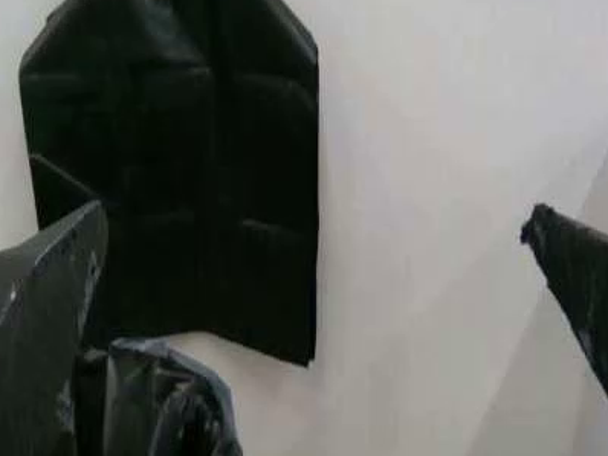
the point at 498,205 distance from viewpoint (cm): 56
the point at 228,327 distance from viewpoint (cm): 57
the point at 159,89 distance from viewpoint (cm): 50
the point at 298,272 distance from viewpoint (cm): 53
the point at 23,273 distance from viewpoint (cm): 8
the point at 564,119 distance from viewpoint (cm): 54
